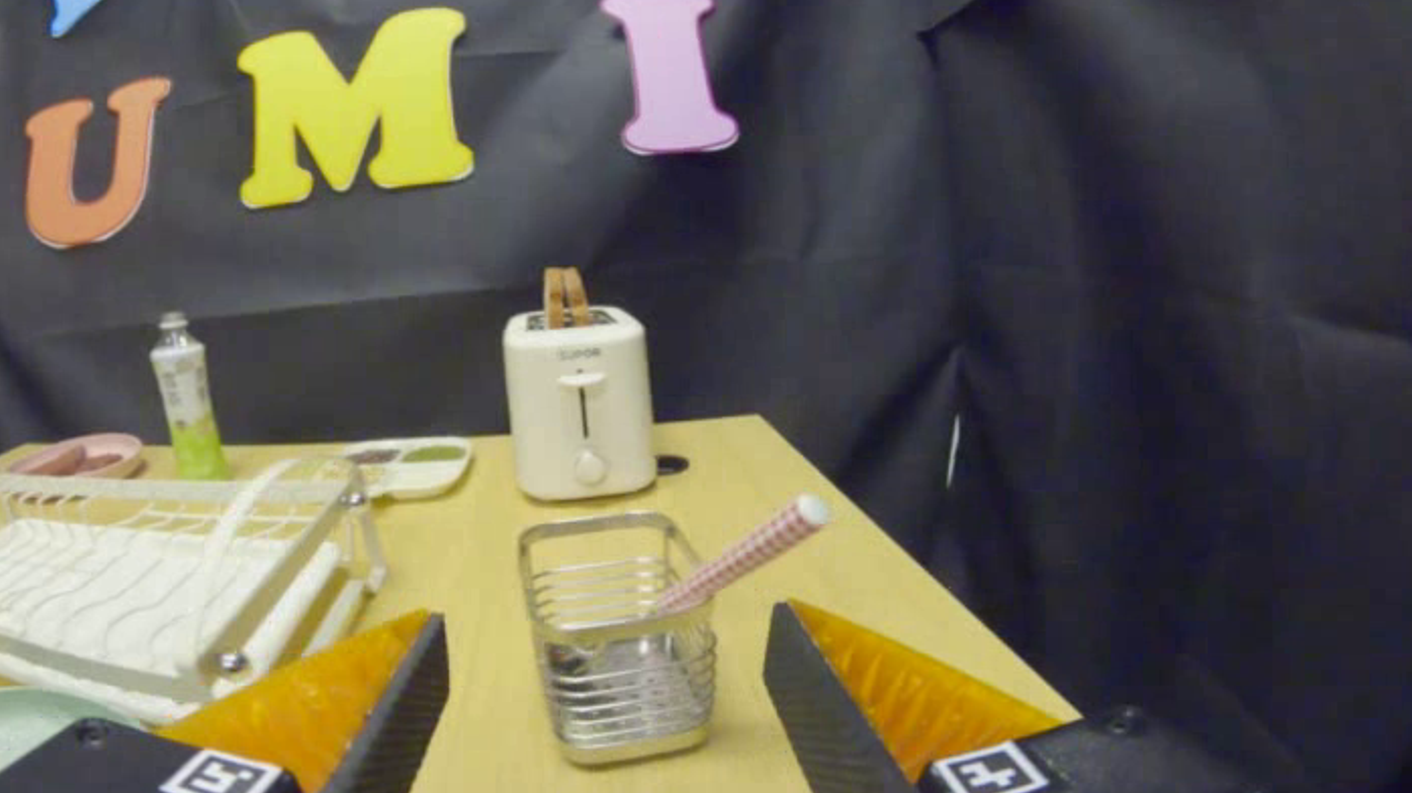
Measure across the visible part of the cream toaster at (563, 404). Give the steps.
Actual size ≈ 11.3 cm
Opposite edges: (510, 410), (651, 395)
Size in the image = √((651 - 510)² + (410 - 395)²) = 142 px
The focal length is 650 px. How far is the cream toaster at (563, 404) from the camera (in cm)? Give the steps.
Depth = focal length × actual size / size in the image = 650 × 11.3 / 142 = 51.7 cm
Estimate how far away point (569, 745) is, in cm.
21.6
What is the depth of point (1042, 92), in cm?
55.9
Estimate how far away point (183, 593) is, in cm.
33.3
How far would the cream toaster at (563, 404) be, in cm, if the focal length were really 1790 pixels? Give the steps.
Depth = focal length × actual size / size in the image = 1790 × 11.3 / 142 = 142.4 cm
